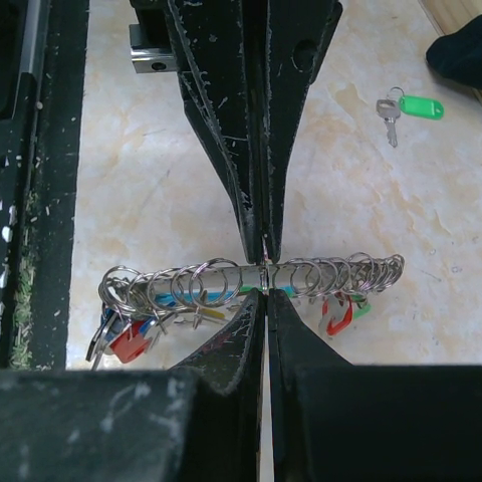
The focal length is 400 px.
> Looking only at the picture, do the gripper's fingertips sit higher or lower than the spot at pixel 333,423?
Higher
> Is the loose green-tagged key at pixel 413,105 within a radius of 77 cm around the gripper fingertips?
Yes
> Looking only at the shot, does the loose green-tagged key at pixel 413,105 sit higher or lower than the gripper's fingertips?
Higher
